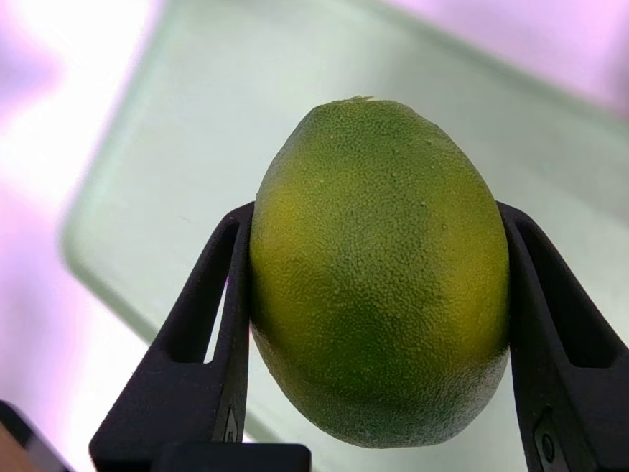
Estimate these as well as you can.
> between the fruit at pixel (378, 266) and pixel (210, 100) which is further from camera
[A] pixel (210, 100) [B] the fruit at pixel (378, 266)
[A]
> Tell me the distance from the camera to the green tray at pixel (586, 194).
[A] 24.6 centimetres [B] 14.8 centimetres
[A]
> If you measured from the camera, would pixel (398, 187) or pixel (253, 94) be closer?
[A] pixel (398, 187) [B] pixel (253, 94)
[A]
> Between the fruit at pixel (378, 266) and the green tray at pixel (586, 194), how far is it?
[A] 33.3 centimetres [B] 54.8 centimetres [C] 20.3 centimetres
[C]
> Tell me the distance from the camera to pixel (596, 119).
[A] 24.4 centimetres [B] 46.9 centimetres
[A]
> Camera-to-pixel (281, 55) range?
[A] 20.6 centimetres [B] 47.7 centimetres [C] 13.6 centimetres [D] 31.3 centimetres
[D]
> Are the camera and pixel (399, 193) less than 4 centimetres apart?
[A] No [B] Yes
[A]
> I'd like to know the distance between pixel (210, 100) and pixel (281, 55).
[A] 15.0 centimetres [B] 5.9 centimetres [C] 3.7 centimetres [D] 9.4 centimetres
[B]
